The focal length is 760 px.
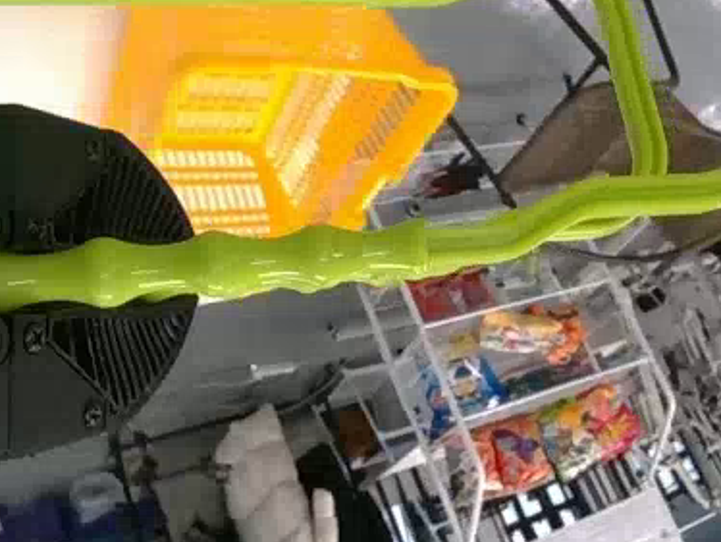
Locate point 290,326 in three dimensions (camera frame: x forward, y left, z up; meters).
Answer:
(3.511, 0.316, -0.257)

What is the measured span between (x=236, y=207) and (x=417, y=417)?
143.0 centimetres

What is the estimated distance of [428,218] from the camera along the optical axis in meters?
2.953

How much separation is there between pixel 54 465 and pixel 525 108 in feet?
9.651

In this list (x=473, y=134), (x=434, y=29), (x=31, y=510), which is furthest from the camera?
(x=31, y=510)

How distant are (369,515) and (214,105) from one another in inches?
126.87

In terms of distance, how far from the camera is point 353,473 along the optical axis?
4.588 meters

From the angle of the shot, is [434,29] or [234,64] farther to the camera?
[434,29]

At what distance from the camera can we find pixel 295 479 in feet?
12.487

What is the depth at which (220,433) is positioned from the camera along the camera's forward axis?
4.181 metres

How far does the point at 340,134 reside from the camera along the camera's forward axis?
805 mm

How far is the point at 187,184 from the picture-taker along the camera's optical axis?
89.6 cm

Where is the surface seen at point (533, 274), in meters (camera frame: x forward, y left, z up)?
(2.495, -0.577, -0.013)

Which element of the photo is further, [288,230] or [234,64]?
[288,230]

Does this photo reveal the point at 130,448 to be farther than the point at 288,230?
Yes

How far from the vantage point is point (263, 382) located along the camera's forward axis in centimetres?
398.9

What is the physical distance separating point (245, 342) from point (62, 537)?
1.744m

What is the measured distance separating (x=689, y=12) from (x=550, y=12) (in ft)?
1.872

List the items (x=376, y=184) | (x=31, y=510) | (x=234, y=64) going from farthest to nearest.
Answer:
(x=31, y=510), (x=376, y=184), (x=234, y=64)

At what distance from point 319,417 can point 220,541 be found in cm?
119.4

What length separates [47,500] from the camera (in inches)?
169.27

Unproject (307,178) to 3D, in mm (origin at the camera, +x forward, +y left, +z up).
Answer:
(894, 60, 108)

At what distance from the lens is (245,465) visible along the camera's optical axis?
12.197 feet
